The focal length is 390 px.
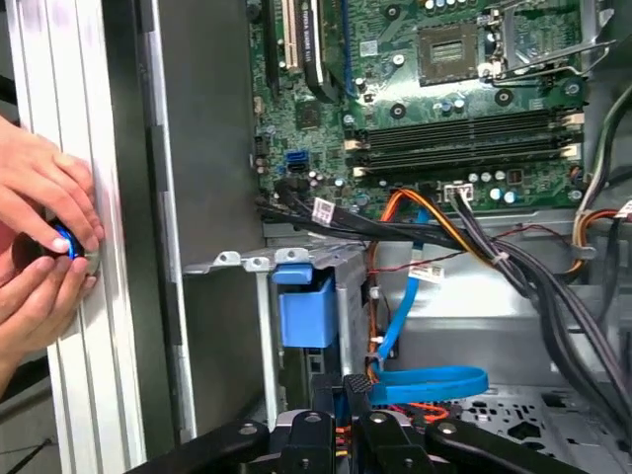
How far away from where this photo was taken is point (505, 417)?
0.928 feet

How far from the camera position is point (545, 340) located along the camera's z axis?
201mm

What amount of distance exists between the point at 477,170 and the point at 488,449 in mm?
226

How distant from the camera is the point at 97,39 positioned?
0.399m

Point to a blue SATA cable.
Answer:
[435, 380]

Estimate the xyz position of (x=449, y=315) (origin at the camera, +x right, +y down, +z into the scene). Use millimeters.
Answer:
(111, 61, 320)

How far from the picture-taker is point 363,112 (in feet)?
1.016

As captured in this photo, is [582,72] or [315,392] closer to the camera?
[315,392]

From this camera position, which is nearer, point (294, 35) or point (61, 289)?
point (294, 35)

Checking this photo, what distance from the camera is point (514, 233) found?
29.2cm

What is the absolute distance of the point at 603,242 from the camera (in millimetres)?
242

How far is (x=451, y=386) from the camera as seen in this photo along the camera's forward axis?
0.553ft

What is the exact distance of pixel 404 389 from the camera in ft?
0.539

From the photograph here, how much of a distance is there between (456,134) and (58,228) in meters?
0.370

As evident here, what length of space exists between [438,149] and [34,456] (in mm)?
1830

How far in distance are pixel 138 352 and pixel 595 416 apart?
30.4cm

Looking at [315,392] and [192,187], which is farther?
[192,187]

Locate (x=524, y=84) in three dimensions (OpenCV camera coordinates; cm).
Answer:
(15.0, -11.2, 27.6)
